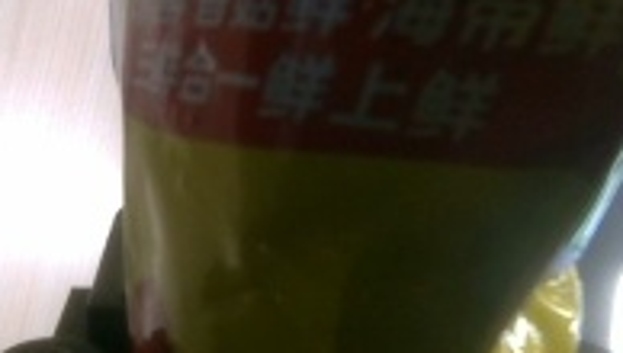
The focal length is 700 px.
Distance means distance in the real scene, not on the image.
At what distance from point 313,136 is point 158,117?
1.5 centimetres

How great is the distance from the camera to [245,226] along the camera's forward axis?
5.8 centimetres

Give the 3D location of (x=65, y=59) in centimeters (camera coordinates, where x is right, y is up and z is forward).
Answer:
(-13.3, 6.4, 36.4)

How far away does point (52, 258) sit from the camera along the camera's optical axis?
389 mm

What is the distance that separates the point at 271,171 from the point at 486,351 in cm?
2.2

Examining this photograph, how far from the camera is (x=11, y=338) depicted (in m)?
0.35

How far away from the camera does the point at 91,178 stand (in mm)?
430

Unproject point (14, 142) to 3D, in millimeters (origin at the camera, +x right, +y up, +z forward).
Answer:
(-144, 17, 322)

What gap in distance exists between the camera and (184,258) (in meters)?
0.06

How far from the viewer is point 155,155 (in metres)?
0.06

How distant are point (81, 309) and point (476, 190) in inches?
2.10

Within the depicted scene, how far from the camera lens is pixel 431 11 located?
0.05 m

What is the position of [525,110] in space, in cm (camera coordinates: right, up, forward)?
(1.5, 0.5, 5.4)

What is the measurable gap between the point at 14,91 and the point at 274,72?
296mm

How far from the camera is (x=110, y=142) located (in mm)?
449

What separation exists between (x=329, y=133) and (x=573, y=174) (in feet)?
0.06

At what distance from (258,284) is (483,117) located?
2.2 cm

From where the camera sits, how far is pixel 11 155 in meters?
0.32
